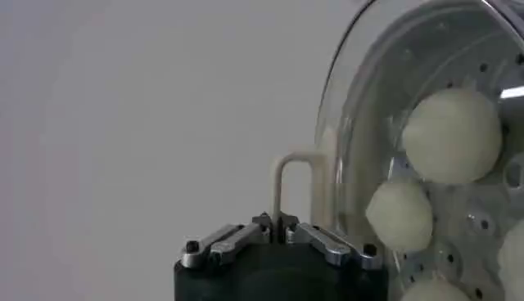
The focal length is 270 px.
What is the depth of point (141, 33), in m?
0.447
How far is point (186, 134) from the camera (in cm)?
46.9
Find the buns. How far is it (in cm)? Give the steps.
Location: (452, 136)
Edge pixels: (451, 87), (451, 184)
Apparent size = 184 − 87 = 97 px
Physical size ≈ 7.4 cm
Distance from the camera = focal length × physical size ÷ apparent size = 270 × 7.4 ÷ 97 = 20.6 cm
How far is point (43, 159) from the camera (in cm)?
45.2
